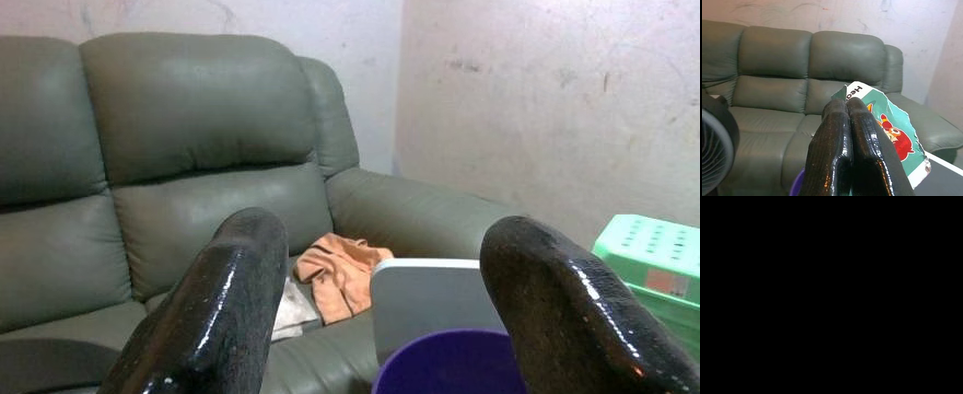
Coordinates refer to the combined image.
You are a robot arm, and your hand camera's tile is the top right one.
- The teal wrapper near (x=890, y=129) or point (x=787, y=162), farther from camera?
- Point (x=787, y=162)
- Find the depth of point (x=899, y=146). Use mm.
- About 114 millimeters
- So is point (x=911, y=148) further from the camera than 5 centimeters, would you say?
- Yep
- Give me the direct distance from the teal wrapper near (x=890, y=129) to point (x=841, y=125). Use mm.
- About 73 millimeters
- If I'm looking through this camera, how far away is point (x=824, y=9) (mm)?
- About 1301 millimeters
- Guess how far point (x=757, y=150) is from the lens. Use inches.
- About 28.5 inches
